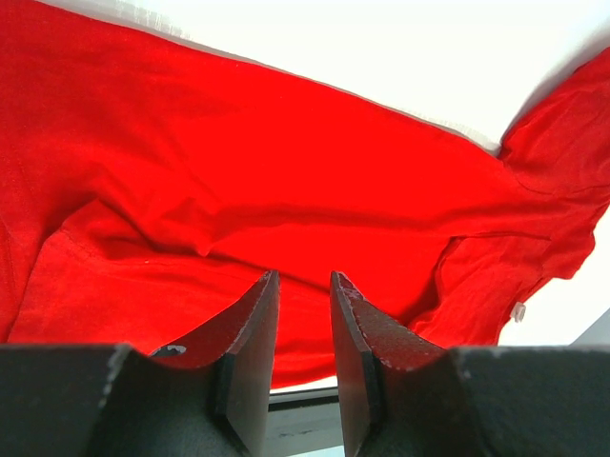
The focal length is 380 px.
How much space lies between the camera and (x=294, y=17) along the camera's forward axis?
0.20m

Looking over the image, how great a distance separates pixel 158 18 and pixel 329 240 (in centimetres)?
19.3

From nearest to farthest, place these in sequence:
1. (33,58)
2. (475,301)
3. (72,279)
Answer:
(33,58)
(72,279)
(475,301)

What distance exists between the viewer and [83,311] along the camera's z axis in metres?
0.27

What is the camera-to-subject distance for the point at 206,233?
26.1 cm

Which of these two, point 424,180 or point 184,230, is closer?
point 184,230

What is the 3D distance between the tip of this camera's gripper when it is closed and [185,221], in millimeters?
133

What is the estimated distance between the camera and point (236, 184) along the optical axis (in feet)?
0.83

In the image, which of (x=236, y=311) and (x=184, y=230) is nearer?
(x=236, y=311)

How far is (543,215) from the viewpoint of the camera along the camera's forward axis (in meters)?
0.39

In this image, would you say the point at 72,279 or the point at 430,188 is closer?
the point at 72,279

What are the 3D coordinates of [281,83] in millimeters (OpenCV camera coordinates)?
(-15, -90, 222)

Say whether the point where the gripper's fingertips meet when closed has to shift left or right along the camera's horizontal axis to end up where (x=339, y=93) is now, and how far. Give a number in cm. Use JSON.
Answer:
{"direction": "right", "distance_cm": 2.2}

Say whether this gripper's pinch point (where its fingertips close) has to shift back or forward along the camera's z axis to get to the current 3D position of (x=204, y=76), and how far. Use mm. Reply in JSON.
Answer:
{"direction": "forward", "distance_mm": 55}

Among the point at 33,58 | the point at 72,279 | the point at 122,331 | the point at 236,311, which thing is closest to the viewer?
the point at 236,311

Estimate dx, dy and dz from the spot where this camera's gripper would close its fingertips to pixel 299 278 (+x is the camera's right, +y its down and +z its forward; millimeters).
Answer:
(-5, 21, 177)

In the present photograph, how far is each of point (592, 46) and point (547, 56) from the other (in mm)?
43

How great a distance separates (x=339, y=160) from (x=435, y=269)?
0.624 feet

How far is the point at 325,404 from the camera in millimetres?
499

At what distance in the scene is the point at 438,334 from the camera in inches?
18.41

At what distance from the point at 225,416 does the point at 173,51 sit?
7.47 inches

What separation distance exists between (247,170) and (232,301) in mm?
117

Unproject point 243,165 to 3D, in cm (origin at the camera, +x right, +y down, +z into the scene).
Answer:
(-4.2, -4.5, 24.6)

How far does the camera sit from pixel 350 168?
276mm

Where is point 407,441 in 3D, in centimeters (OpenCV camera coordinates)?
(1.3, 2.7, 4.8)

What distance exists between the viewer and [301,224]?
28.1 centimetres
